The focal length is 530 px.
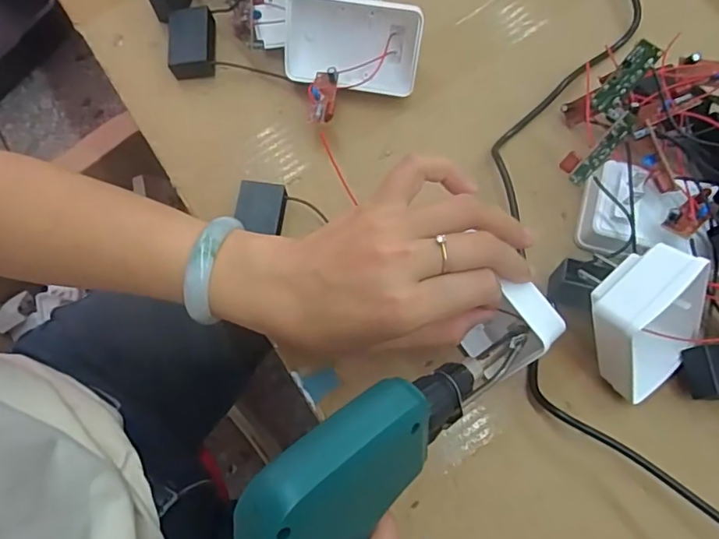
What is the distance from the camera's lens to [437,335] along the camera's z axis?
28.2 cm

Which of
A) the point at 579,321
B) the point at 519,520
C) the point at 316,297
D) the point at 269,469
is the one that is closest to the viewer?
the point at 269,469

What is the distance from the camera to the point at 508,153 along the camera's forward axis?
0.364m

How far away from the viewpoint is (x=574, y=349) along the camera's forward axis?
327 millimetres

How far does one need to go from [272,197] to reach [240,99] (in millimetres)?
89

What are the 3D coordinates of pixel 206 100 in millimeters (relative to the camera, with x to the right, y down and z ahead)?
(-111, -122, 386)

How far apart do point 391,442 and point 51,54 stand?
1.443 meters

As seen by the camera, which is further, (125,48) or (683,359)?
(125,48)

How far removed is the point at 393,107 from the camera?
0.378 m

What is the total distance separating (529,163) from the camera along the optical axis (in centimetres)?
36.4

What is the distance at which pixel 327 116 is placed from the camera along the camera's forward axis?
0.350 m

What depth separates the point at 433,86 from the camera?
38.7 cm

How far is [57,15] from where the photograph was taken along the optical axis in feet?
4.117

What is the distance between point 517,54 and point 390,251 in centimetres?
23.6

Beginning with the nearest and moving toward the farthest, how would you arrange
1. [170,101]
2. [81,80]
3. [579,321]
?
1. [579,321]
2. [170,101]
3. [81,80]

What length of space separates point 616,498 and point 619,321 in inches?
4.66

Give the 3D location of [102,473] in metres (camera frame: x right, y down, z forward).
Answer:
(-0.153, 0.121, 0.317)

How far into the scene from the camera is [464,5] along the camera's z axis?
40.8cm

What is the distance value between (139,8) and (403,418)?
1.218 feet

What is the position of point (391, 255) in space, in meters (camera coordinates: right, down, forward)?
(0.015, -0.006, 0.239)

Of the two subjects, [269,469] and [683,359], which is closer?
[269,469]

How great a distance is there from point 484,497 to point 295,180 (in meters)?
0.232

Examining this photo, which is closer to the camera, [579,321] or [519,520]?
[519,520]
